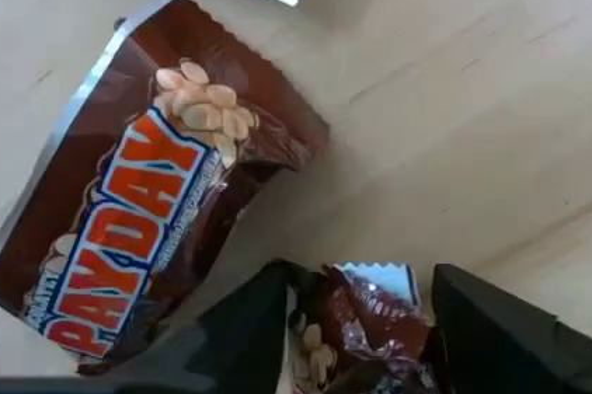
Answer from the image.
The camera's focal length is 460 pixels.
The estimate for the length of the reddish-brown candy bar located at 190,121 is 3 inches.
